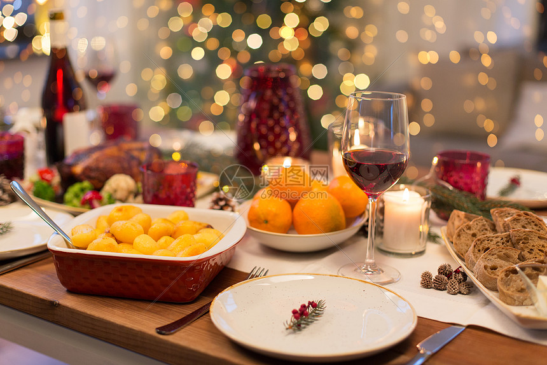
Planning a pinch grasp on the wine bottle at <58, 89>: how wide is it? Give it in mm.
70 mm

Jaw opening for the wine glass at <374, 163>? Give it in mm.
75 mm

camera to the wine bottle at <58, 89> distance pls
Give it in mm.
1350 mm

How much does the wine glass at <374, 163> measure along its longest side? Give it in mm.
223 mm

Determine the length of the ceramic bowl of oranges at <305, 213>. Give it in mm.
161 mm

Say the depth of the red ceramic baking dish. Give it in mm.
835 mm

